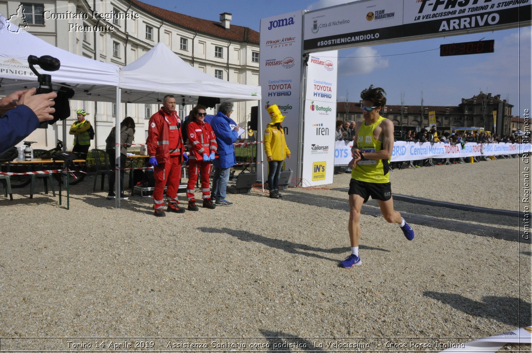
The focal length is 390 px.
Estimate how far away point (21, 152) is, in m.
8.305
